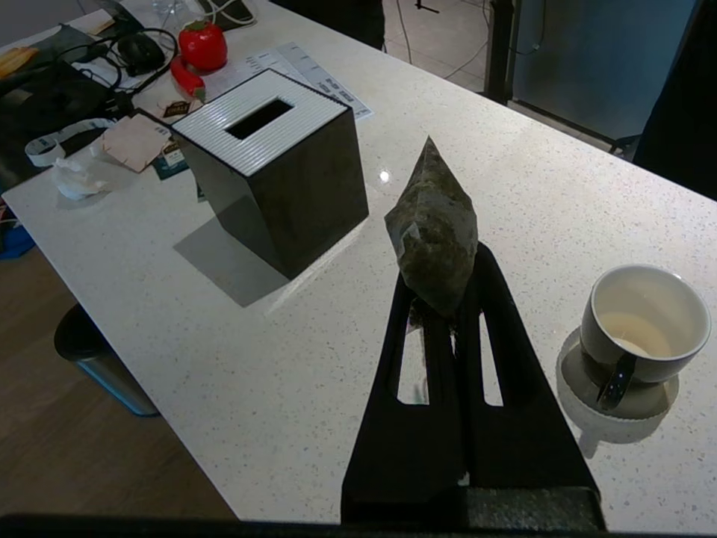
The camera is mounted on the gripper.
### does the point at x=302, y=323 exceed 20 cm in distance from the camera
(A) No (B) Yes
(B)

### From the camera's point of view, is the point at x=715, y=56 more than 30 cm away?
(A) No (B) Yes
(B)

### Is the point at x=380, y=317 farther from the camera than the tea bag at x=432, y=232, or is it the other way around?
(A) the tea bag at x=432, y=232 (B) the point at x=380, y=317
(B)

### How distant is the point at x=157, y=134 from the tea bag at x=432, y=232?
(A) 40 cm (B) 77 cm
(B)

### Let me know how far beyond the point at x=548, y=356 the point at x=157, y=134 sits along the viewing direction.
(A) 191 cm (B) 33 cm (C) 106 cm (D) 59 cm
(B)

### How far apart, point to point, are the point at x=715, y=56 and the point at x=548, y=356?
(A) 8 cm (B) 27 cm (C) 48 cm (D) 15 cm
(C)

